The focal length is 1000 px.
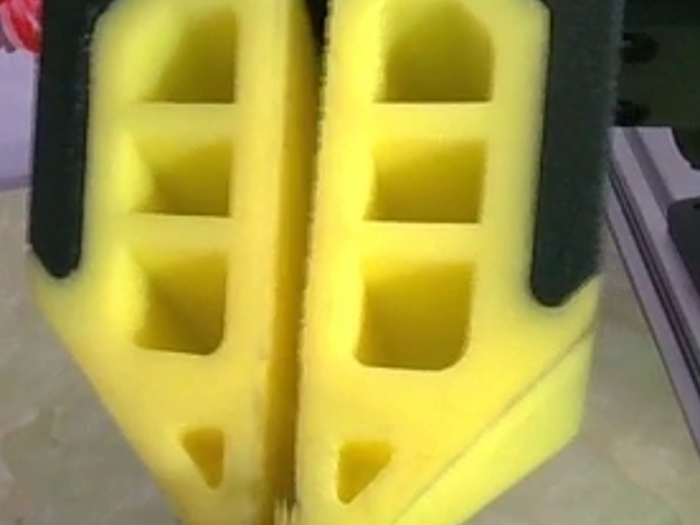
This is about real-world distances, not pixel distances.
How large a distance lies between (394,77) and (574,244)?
25 mm

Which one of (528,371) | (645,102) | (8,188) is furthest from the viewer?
(8,188)

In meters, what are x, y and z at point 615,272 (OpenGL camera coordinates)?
(0.125, -0.005, -0.483)

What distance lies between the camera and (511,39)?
3.53 inches

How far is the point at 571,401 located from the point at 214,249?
3.6 centimetres

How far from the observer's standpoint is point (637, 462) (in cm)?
37.4

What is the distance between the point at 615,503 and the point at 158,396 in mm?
297

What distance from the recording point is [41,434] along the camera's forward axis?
450mm

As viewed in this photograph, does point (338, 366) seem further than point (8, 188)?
No

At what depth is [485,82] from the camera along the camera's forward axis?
9.4cm

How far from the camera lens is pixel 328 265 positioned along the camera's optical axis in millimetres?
91

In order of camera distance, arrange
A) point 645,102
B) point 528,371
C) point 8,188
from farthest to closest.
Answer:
point 8,188
point 645,102
point 528,371

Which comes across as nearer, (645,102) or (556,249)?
(556,249)

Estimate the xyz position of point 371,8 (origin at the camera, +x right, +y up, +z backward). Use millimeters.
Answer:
(2, 23, -92)

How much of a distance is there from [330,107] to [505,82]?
1.6 cm

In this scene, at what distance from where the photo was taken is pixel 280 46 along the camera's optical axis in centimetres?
9.5

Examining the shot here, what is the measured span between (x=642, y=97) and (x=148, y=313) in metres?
0.080

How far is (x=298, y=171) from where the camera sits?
0.099 metres

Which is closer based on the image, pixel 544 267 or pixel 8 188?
pixel 544 267

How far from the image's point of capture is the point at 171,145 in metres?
0.096

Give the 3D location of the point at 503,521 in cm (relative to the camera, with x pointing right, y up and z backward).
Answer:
(5.5, -9.3, -36.0)

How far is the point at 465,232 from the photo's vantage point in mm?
89
